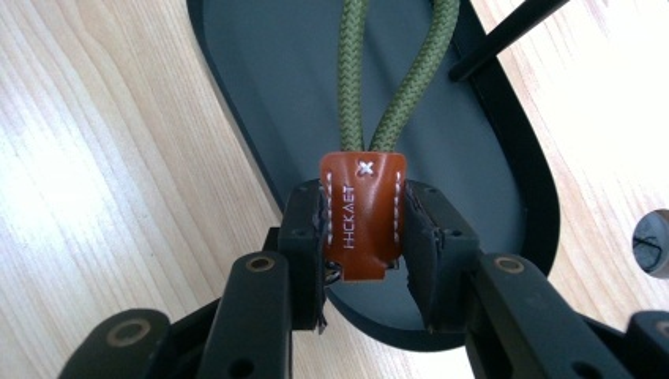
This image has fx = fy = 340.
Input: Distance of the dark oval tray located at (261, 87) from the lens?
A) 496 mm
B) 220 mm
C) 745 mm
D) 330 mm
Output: B)
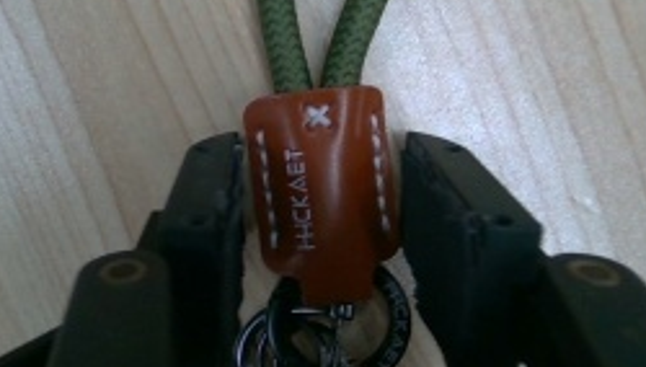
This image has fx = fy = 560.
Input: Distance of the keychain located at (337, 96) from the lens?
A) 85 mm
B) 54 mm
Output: A)
